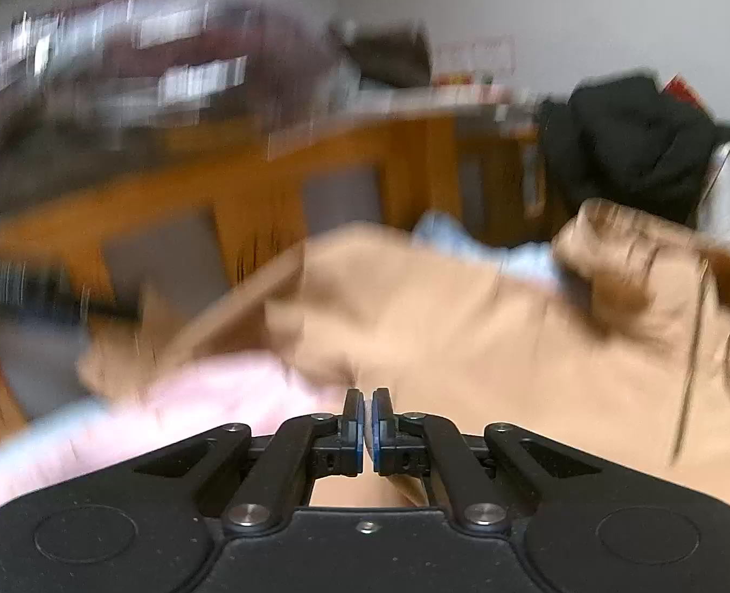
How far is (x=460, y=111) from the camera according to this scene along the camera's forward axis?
1.960ft

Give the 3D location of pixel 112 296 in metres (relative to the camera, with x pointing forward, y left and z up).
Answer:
(0.437, 0.316, 0.001)

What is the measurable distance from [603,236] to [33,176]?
0.663 m

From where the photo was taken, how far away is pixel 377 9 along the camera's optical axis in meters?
2.341

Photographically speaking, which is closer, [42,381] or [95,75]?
[95,75]

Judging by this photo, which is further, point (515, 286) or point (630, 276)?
point (515, 286)

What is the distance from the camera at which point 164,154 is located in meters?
0.413

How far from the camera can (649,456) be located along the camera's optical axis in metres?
0.249

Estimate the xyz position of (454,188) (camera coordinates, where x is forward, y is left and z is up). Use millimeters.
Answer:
(768, -176, 214)

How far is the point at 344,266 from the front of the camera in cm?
45.3

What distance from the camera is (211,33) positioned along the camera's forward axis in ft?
1.186

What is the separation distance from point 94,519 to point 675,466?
0.359 meters

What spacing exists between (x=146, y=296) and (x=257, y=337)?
16.5cm

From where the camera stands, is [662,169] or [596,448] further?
[662,169]

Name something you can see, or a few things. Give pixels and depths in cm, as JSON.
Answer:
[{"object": "jacket", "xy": [498, 340], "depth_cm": 40.4}]

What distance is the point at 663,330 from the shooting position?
31.5cm

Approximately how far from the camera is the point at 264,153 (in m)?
0.476

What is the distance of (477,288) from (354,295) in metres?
0.142
